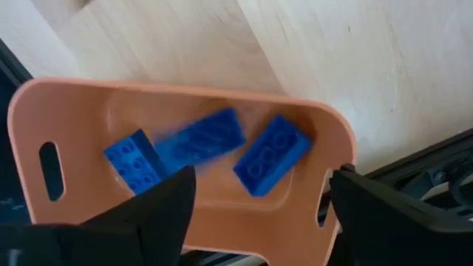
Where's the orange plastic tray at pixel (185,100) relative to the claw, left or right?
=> Left.
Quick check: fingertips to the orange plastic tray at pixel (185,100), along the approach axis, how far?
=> 114 mm.
